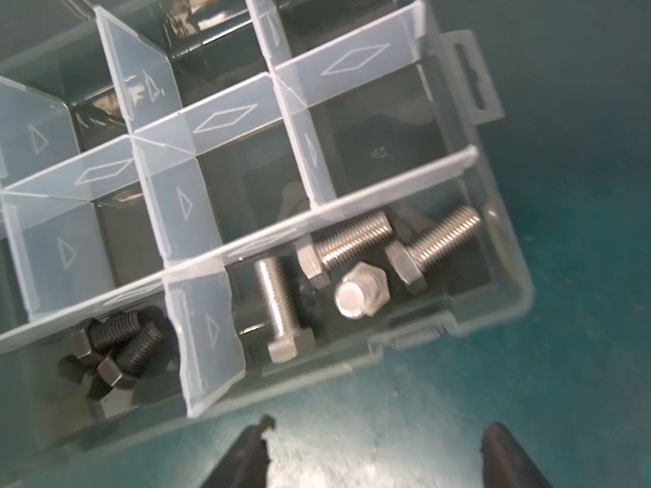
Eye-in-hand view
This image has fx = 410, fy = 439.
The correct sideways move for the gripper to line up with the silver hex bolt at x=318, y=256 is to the left.
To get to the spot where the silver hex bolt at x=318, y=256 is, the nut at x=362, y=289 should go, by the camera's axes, 24 millimeters left, 13 millimeters up and 23 millimeters forward.
